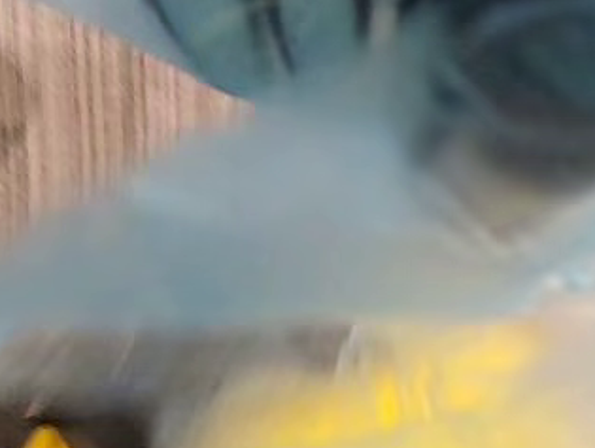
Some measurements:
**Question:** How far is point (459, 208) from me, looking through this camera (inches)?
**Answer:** 4.6 inches or so.

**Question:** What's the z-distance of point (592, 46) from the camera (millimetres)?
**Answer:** Maybe 95 millimetres.

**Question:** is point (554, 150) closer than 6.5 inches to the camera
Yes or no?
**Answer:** Yes

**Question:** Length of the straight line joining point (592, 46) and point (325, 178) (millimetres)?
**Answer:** The distance is about 60 millimetres.

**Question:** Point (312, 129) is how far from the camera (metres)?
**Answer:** Around 0.117 metres.

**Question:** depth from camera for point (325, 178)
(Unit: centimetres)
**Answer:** 12.5 centimetres from the camera.

